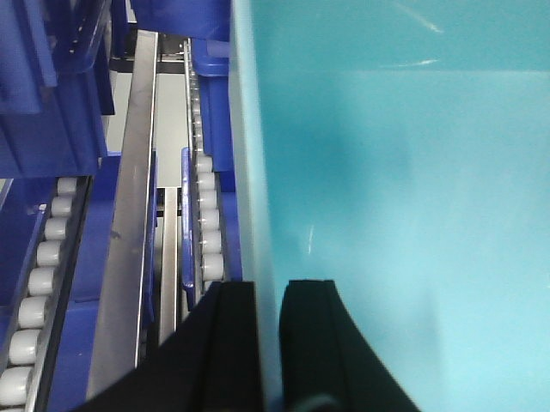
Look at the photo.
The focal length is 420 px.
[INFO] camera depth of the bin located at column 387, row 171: 215 mm
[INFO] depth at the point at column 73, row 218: 532 mm
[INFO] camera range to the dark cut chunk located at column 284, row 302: No dark cut chunk in this image
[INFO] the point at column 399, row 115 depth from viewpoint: 221 mm
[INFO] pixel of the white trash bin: No white trash bin in view
